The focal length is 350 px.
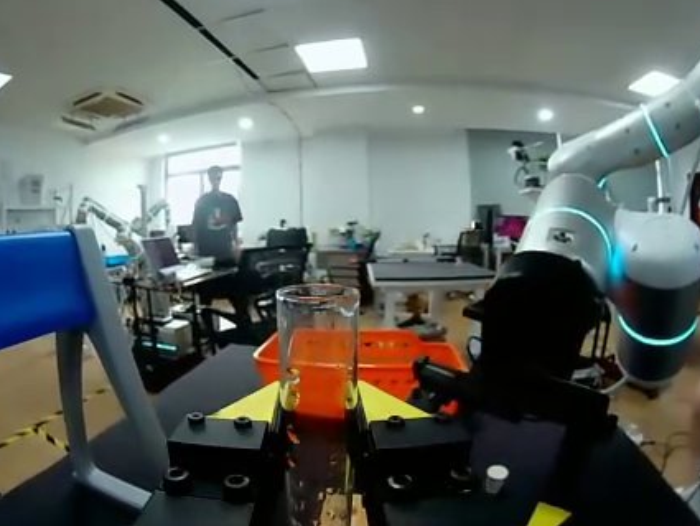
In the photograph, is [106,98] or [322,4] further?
[106,98]

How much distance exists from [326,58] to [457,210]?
3.054 metres

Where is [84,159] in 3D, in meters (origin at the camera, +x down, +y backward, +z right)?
(-1.515, -3.852, -3.825)

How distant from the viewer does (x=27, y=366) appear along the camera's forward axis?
5.924 feet

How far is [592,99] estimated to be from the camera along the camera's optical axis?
10.567 ft

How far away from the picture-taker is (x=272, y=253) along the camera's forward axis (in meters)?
2.039

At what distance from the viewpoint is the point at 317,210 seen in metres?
5.205

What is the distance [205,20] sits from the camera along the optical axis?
198.7 centimetres

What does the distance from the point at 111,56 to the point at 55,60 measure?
1.838 ft

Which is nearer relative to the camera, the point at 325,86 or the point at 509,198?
the point at 325,86

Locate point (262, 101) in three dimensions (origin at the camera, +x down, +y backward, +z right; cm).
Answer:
(-187.7, -366.2, -98.3)

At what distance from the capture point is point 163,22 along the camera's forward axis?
73.52 inches

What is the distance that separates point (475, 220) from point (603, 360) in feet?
11.063

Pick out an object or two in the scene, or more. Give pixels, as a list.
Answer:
- tube (320, 337)

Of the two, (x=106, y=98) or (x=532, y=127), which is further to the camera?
(x=532, y=127)

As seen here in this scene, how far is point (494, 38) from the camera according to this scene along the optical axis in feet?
7.914

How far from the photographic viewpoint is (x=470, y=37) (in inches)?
95.94

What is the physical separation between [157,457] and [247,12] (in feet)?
8.925
